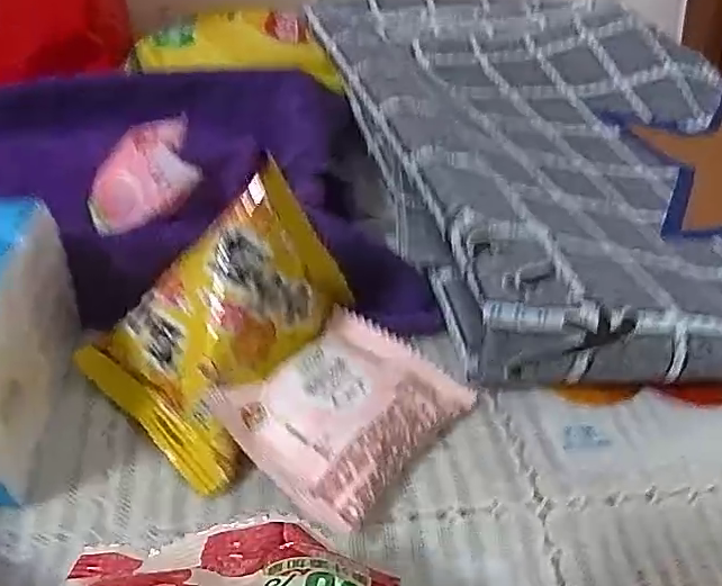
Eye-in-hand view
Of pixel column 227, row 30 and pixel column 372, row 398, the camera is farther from pixel column 227, row 30.
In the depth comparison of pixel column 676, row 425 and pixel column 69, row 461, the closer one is pixel column 69, row 461.
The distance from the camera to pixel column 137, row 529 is 6.6 in.
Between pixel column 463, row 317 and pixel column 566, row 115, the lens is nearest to pixel column 463, row 317.
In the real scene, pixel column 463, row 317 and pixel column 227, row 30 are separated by 11.3 in, point to point.
